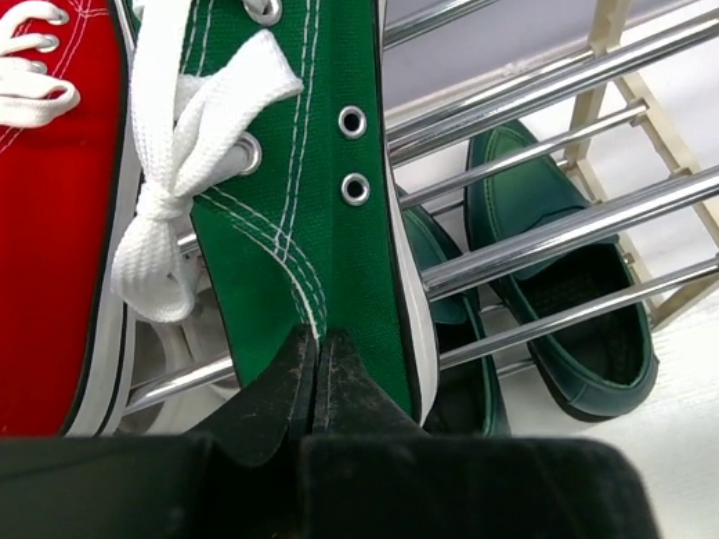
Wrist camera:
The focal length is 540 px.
what is distance of the point at <148, 299> to the camera
(in centimeters) Digits only. Answer: 12.5
what is distance of the point at <71, 407> to the camera
(in centimeters) Digits only. Answer: 17.9
what is distance of the point at <537, 418> to the camera
(in centimeters) Digits only. Answer: 49.7
what is distance of the point at <31, 344> to the camera
(in centimeters) Digits only. Answer: 17.1
what is distance of the point at <527, 409> to the camera
(in centimeters) Digits only. Answer: 50.1
what is distance of the point at <415, 322> to the camera
(in centimeters) Digits only. Answer: 15.2
The point at <404, 433> is how far from the camera in centimeters? Digits only. Answer: 7.6
Distance from the point at <404, 433> to the point at <415, 322> in centimeters? Digits only. Answer: 7.6
